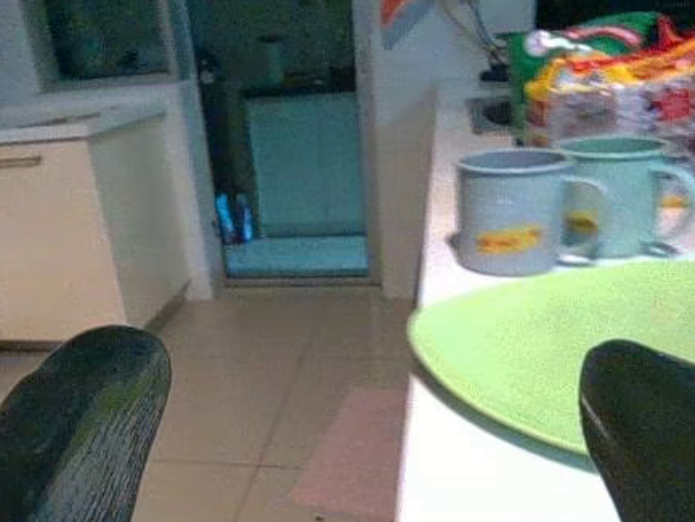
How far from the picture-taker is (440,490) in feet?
0.862

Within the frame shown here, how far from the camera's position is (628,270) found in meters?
0.443

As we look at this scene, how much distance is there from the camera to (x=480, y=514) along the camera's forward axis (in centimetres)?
24.8

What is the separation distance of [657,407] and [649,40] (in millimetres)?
674

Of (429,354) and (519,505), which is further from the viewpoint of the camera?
(429,354)

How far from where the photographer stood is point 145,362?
89 millimetres

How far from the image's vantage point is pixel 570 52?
665 mm

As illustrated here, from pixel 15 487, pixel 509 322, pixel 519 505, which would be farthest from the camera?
pixel 509 322

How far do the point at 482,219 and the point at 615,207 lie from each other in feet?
0.329

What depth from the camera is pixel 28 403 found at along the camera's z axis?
0.232 feet

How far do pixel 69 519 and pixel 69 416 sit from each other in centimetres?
1.1

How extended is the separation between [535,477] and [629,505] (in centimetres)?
19.2

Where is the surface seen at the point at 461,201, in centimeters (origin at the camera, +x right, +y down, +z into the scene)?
(8.4, -4.3, 48.9)

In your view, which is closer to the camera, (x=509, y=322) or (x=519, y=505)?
(x=519, y=505)

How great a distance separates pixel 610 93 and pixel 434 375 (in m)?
0.375

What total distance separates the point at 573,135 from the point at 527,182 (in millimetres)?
173

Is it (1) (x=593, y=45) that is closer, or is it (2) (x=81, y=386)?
(2) (x=81, y=386)

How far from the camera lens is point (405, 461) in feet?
0.941

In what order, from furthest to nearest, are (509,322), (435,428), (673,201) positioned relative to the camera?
(673,201), (509,322), (435,428)

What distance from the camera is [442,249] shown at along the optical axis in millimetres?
540

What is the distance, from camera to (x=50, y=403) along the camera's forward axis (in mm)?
71

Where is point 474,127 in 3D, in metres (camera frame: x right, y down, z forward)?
(0.204, -0.214, 1.080)

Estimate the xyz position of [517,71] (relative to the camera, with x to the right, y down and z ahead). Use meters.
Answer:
(0.175, -0.195, 0.696)
